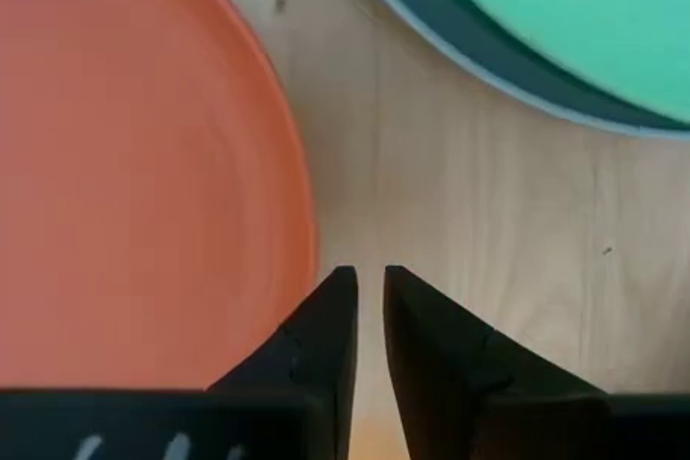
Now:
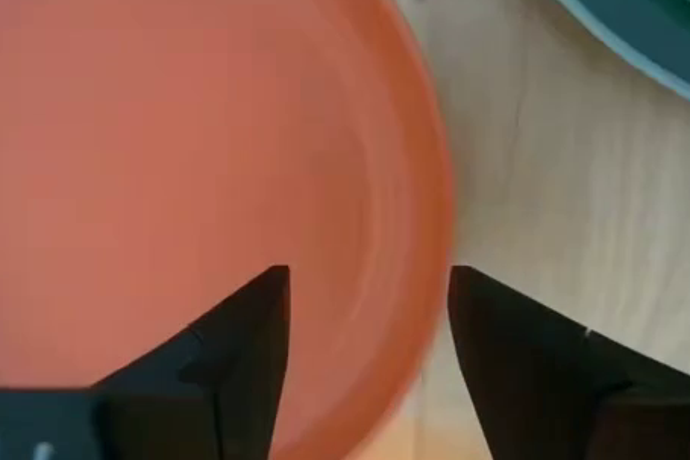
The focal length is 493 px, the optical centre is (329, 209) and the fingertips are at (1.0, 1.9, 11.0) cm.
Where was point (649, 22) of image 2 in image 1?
[474, 34]
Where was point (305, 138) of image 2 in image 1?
[179, 145]
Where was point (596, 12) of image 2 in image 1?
[427, 22]
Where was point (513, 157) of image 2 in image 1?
[376, 156]
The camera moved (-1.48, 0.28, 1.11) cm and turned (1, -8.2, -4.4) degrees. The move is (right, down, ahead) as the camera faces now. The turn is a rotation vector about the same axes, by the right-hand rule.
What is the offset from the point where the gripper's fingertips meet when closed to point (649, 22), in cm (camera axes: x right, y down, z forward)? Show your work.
Match in image 1: (474, 34)
Lens distortion: small
Without the rotation = (474, 34) rotated by (-1, 8.2, 4.4) degrees = (567, 49)
Shift in x = 567 - 649 = -82 px
Pixels from centre = 567 - 329 = 238 px
Depth = (focal length · move right - pixels from centre · move ahead) / shift = (493 · (-1.48) - 238 · 1.11) / (-82) = (-729.64 - 264.18) / (-82) = -993.82 / (-82) = 12.1 cm
Right of the camera ≈ 8.0 cm
Down from the camera ≈ -4.7 cm
From the fingertips = (right, down, depth) - fingertips = (8.0, -4.7, 12.1) - (1.0, 1.9, 11.0) = (7.0, -6.6, 1.1) cm
Is that point where the fingertips would close? no
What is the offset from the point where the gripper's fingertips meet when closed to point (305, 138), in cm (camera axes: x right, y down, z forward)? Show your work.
Match in image 1: (179, 145)
Lens distortion: small
Without the rotation = (179, 145) rotated by (-1, 8.2, 4.4) degrees = (258, 147)
Shift in x = 258 - 305 = -47 px
Pixels from centre = 258 - 329 = -71 px
Depth = (focal length · move right - pixels from centre · move ahead) / shift = (493 · (-1.48) - (-71) · 1.11) / (-47) = (-729.64 - (-78.81)) / (-47) = -650.83 / (-47) = 13.8 cm
Right of the camera = (x - centre x) · depth / focal length = (305 - 329) · 13.8 / 493 = -0.7 cm
Down from the camera = (y - centre y) · depth / focal length = (138 - 209) · 13.8 / 493 = -2.0 cm
From the fingertips = (right, down, depth) - fingertips = (-0.7, -2.0, 13.8) - (1.0, 1.9, 11.0) = (-1.7, -3.9, 2.8) cm
Is that point where the fingertips would close? no
